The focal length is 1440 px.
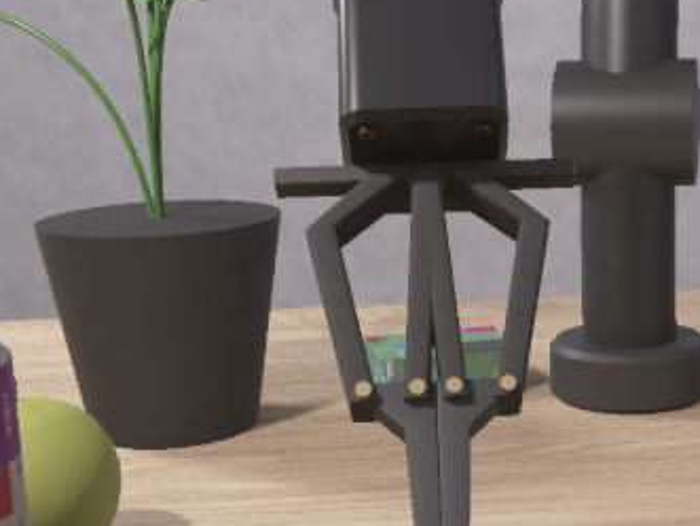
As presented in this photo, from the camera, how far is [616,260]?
0.808 metres

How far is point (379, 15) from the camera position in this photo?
43.2 centimetres

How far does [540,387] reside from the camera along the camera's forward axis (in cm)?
87.2

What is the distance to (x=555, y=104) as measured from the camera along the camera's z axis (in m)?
0.795

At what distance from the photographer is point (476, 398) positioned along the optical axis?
39.8cm

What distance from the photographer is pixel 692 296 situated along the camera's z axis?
110.3 centimetres

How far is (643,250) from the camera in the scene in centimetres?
80.3

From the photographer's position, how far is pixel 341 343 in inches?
16.00

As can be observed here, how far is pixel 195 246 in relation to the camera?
0.759 meters
